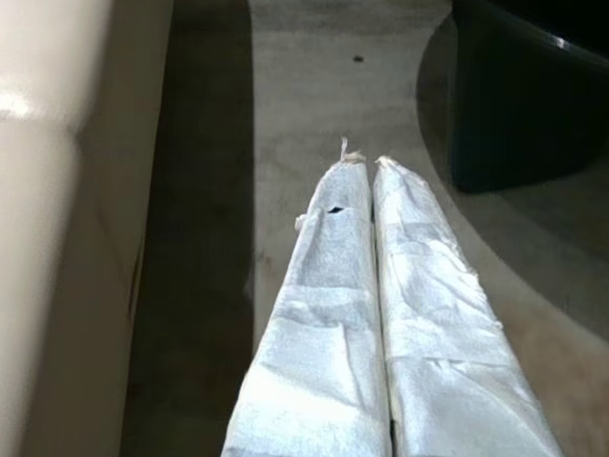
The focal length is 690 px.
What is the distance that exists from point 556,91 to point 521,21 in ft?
1.101

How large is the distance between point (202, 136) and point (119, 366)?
54.8 cm

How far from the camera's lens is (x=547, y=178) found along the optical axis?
1.015 m

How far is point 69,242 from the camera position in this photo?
0.431m

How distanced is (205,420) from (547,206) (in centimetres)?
57.0

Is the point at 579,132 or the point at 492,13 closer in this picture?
the point at 492,13

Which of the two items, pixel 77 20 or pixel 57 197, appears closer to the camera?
pixel 57 197

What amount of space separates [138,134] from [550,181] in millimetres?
633

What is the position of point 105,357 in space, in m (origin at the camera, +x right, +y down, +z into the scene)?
(-0.158, 0.102, 0.542)

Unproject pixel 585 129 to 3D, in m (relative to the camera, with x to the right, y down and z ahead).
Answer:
(0.387, -0.137, 0.941)

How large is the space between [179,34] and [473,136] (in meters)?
0.629

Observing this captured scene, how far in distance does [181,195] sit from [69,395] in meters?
0.596

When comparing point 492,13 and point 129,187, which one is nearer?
point 492,13

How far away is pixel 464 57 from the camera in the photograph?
805 mm

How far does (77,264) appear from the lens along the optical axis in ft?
1.465

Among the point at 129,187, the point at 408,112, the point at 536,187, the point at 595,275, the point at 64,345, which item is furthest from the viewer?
the point at 408,112

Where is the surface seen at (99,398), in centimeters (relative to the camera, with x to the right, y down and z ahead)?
(-15.4, 12.7, 51.2)

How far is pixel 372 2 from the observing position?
52.46 inches

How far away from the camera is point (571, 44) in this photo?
52.5 centimetres

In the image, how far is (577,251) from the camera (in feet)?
3.088

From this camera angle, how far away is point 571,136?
94.4 cm

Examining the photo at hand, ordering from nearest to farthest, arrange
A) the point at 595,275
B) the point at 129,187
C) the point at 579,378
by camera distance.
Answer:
1. the point at 129,187
2. the point at 579,378
3. the point at 595,275

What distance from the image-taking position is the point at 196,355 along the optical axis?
832 millimetres
